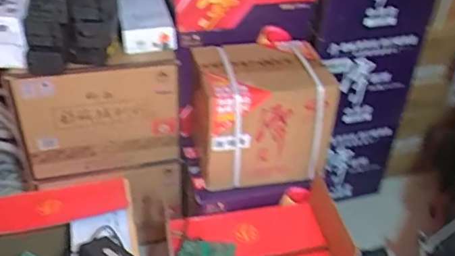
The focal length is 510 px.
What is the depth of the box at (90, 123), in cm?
124.1
